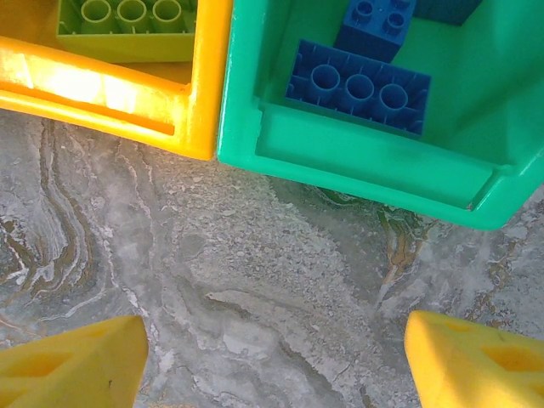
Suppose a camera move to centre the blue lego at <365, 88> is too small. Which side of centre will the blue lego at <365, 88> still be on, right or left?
right
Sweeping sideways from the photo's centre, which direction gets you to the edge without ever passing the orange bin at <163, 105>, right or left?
right
